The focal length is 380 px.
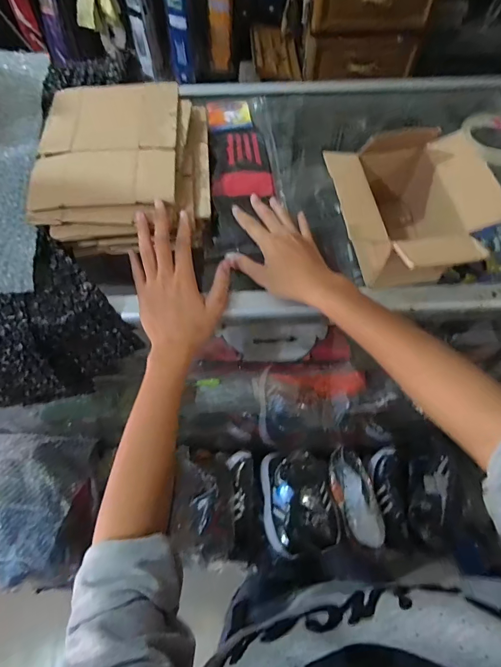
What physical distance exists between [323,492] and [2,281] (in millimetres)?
938

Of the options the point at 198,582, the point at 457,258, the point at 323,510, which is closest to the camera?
the point at 457,258

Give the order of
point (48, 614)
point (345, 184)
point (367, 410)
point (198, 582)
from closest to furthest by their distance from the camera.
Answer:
point (345, 184) < point (198, 582) < point (367, 410) < point (48, 614)

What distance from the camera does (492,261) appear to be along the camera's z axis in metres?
0.523

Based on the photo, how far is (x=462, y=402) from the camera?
336mm

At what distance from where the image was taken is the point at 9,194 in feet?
1.540

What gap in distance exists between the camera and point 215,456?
1067mm

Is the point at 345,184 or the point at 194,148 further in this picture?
the point at 194,148

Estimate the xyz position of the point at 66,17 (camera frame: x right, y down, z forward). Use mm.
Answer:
(-711, -1223, 1476)

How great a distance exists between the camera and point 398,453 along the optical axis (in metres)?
1.093

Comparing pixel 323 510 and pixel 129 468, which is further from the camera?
pixel 323 510

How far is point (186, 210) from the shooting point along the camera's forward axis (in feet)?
1.408

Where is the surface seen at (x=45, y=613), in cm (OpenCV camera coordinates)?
(-85.5, 116.6, 158.9)

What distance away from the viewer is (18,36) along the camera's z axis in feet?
5.089

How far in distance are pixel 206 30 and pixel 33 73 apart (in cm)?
135.5

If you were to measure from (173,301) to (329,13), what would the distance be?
1422 millimetres

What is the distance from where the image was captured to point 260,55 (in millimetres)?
1530

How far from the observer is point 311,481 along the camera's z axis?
3.457 feet

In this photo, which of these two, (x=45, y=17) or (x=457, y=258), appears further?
(x=45, y=17)

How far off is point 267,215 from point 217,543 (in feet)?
2.644

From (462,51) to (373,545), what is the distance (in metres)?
1.868

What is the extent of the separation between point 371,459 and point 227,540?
0.472 metres

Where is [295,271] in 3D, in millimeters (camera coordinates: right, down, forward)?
(48, -66, 407)
